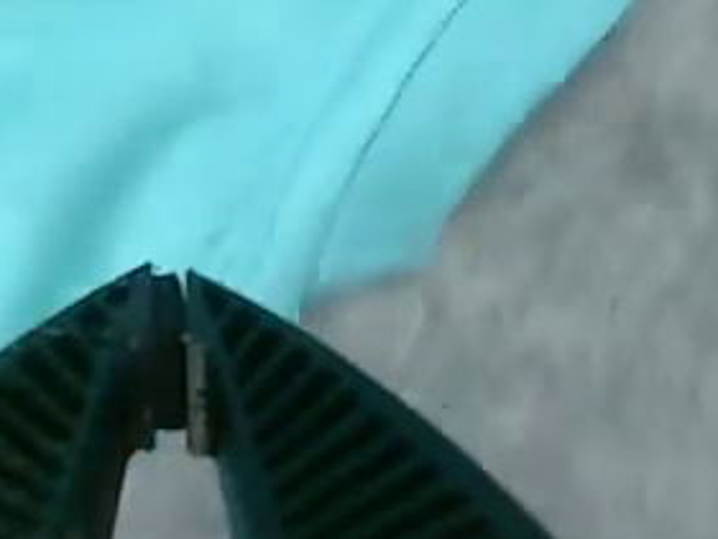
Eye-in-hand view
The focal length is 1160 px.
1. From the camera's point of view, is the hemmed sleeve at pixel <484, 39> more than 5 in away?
Yes.
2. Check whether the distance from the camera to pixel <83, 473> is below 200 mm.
Yes.
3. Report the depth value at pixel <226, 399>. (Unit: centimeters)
The estimated depth of pixel <226, 399> from the camera is 11.1 cm.
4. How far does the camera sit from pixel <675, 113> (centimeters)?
The distance between the lens and pixel <675, 113> is 18.8 cm.
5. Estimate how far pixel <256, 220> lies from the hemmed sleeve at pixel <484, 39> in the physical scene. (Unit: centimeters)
The segment joining the hemmed sleeve at pixel <484, 39> and pixel <256, 220> has a length of 4.5 cm.
